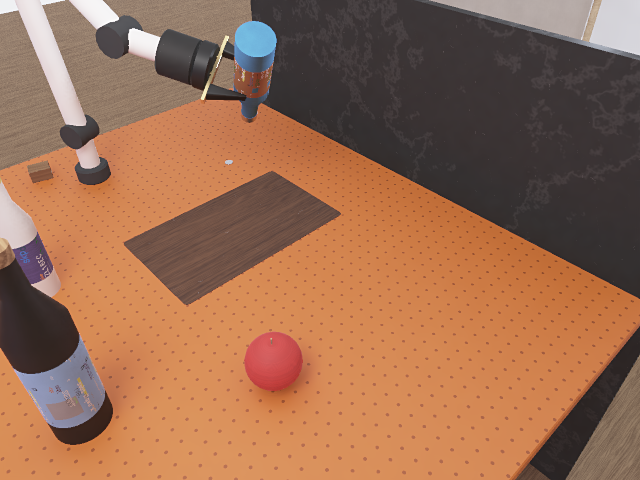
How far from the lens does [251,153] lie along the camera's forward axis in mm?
1233

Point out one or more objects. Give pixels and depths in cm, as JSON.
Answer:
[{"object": "bottle", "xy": [253, 65], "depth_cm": 78.3}]

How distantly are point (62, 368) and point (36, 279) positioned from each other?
0.311 metres

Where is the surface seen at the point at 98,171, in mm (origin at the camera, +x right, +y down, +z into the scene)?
(-469, -145, 1124)

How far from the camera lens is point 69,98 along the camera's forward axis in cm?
103.1

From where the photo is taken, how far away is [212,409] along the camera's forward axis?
717 millimetres

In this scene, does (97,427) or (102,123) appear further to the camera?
(102,123)

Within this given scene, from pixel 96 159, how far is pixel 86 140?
55mm

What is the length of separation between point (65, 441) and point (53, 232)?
0.472 metres

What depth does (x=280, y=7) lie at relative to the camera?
4.452 feet

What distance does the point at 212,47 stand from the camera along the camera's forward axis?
844 millimetres

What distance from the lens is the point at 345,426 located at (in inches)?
27.40

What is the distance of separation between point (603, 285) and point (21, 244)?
934 millimetres

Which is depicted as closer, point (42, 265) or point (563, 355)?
point (563, 355)

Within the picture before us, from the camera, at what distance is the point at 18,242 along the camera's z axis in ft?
2.624

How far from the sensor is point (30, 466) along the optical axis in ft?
2.162

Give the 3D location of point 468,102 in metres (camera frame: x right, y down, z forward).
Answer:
(0.297, -0.275, 1.062)

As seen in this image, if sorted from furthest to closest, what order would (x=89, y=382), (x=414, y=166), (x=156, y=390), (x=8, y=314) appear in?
1. (x=414, y=166)
2. (x=156, y=390)
3. (x=89, y=382)
4. (x=8, y=314)
